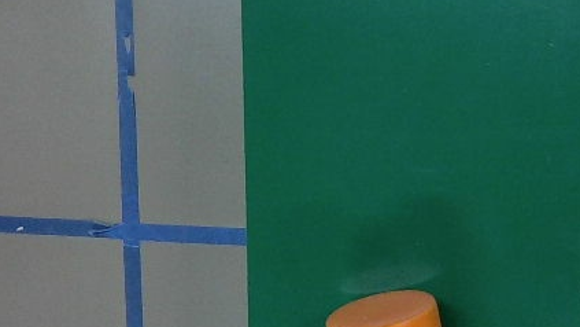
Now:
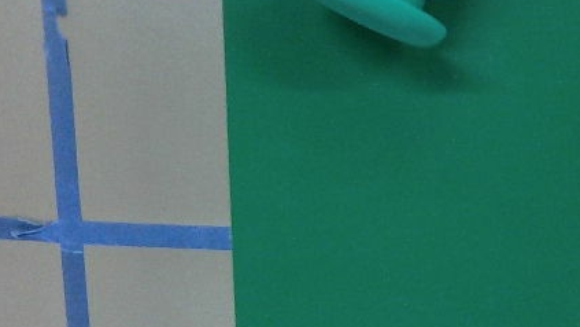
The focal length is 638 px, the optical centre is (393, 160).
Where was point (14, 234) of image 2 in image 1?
[90, 232]
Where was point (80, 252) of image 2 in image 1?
[137, 246]
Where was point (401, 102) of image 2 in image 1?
[356, 137]
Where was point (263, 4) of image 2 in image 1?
[269, 74]
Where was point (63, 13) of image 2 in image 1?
[132, 73]
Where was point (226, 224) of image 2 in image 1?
[244, 227]
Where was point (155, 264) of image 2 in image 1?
[192, 256]
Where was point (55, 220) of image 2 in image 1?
[120, 222]
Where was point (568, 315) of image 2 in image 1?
[468, 280]
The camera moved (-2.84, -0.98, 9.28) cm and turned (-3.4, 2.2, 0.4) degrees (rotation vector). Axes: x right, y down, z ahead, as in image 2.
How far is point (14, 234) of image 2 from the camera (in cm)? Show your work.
Same point in image 1: (90, 232)
Lens distortion: small
Without the rotation = (90, 232) rotated by (3.4, -2.2, -0.4) degrees = (61, 197)
Parallax in x = 61 - 14 = 47 px
Pixels from centre = 61 - 393 = -332 px
Depth = (focal length · move right - pixels from centre · move ahead) / parallax = (638 · (-2.84) - (-332) · 9.28) / 47 = (-1811.92 - (-3080.96)) / 47 = 1269.04 / 47 = 27.0 cm
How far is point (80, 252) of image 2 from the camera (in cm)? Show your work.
Same point in image 1: (137, 246)
Lens distortion: small
Without the rotation = (137, 246) rotated by (3.4, -2.2, -0.4) degrees = (110, 211)
Parallax in y = 211 - 252 = -41 px
Pixels from centre = 211 - 160 = 51 px
Depth = (focal length · move down - pixels from centre · move ahead) / parallax = (638 · (-0.98) - 51 · 9.28) / (-41) = (-625.24 - 473.28) / (-41) = -1098.52 / (-41) = 26.8 cm
